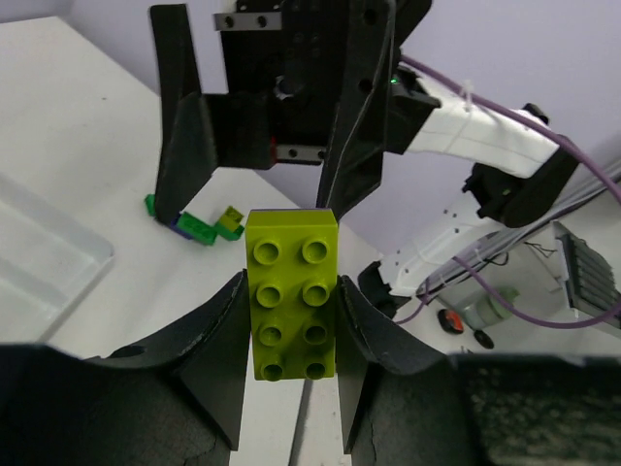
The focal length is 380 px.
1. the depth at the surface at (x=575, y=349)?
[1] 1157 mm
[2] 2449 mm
[1]
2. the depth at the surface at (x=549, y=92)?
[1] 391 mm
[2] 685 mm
[2]
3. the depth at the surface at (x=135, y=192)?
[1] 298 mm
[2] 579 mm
[2]
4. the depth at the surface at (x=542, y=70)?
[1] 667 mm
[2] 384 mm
[1]
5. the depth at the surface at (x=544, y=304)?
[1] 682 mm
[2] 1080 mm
[2]
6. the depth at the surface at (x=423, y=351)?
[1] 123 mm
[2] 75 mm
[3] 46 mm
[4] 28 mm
[2]
